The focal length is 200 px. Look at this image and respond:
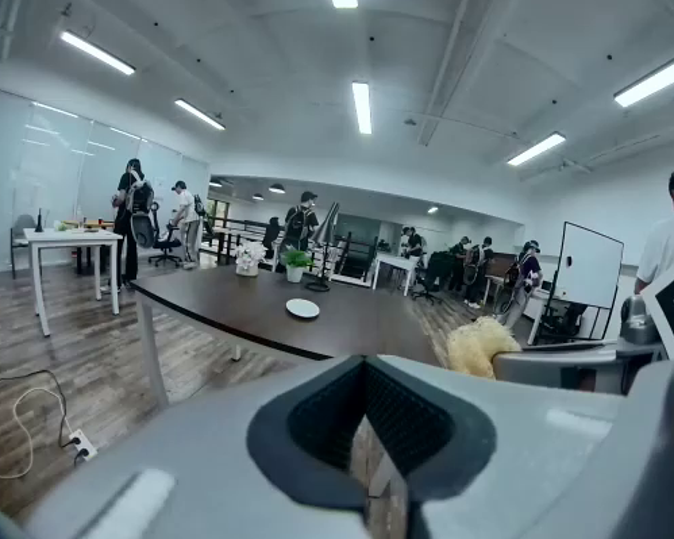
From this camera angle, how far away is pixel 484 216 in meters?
4.013

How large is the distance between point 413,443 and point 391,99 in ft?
12.713

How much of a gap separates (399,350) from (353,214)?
452.3 centimetres

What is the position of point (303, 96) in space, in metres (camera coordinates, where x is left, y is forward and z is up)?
(0.690, 2.985, 3.091)

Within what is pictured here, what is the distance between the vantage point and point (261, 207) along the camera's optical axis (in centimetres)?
498.9

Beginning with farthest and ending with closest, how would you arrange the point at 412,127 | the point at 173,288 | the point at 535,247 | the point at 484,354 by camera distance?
the point at 412,127 > the point at 535,247 > the point at 173,288 > the point at 484,354

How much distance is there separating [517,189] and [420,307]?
3509 millimetres

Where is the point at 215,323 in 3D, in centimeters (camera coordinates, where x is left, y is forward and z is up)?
(37.0, 58.0, -16.6)

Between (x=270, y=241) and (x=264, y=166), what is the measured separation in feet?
6.359

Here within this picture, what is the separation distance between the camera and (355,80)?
5.779 feet

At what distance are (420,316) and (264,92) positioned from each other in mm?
4914

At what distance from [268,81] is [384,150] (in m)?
2.589

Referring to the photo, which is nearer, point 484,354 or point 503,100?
point 484,354

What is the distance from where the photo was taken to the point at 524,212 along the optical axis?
337.8 centimetres

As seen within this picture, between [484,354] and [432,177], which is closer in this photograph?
[484,354]

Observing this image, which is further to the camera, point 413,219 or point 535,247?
point 413,219

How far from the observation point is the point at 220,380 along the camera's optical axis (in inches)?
47.23

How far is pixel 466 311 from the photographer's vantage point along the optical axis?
11.642ft

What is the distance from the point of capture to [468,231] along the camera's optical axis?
13.749 feet

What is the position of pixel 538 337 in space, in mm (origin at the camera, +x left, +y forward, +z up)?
(-2891, 2106, -1058)

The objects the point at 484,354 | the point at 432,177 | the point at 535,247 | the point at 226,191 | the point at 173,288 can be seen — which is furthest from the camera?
the point at 226,191

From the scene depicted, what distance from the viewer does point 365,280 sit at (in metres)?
4.548

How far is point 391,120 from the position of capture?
3159 millimetres
